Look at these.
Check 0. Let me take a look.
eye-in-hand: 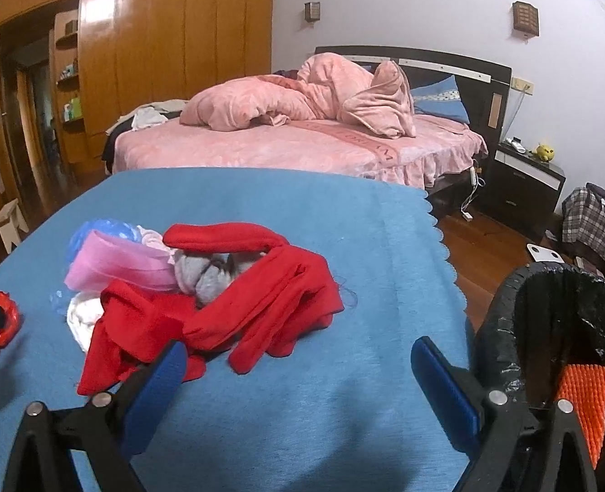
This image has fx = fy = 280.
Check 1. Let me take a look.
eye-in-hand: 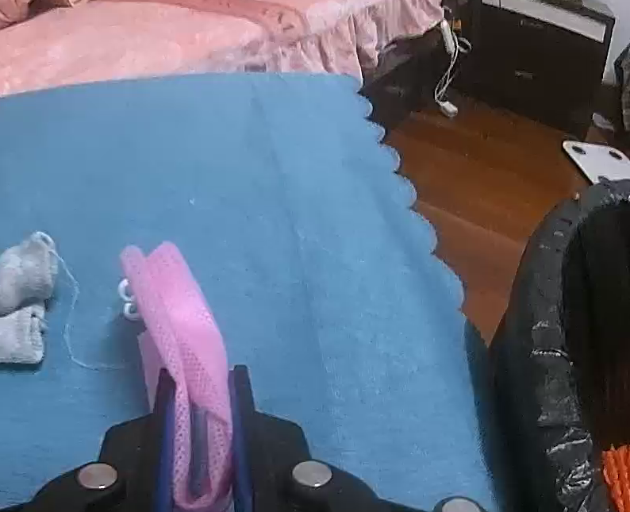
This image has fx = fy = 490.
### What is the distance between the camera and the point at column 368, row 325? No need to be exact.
about 19 cm

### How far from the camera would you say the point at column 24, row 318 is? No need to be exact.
about 15 cm

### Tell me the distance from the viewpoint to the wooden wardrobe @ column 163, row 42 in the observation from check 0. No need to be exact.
about 211 cm

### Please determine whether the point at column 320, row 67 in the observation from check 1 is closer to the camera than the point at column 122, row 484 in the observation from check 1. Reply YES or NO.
NO

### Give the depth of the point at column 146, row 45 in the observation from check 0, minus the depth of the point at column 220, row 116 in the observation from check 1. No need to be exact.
169 cm

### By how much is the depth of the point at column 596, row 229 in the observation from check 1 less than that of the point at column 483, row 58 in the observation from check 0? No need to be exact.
113 cm

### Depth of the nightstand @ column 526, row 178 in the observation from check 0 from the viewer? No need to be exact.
about 124 cm

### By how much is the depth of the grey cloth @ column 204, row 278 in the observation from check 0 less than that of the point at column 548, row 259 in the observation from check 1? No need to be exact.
3 cm

